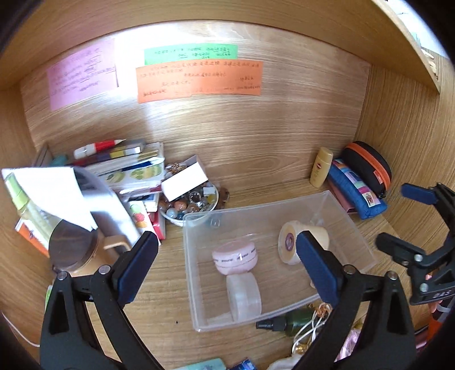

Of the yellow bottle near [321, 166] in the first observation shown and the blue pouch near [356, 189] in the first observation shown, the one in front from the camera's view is the blue pouch.
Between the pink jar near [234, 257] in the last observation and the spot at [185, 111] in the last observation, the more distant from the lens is the spot at [185, 111] in the last observation.
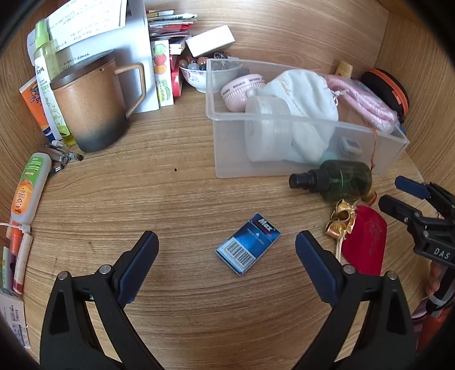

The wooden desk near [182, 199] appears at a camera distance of 153 mm.
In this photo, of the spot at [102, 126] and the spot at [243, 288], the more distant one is the spot at [102, 126].
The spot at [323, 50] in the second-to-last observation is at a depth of 234 mm.
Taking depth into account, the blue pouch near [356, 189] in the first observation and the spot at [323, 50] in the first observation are 306 mm apart.
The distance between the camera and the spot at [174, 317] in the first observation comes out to 185 mm.
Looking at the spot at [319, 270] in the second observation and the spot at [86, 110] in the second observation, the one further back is the spot at [86, 110] in the second observation.
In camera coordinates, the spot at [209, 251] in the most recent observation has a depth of 128 mm.
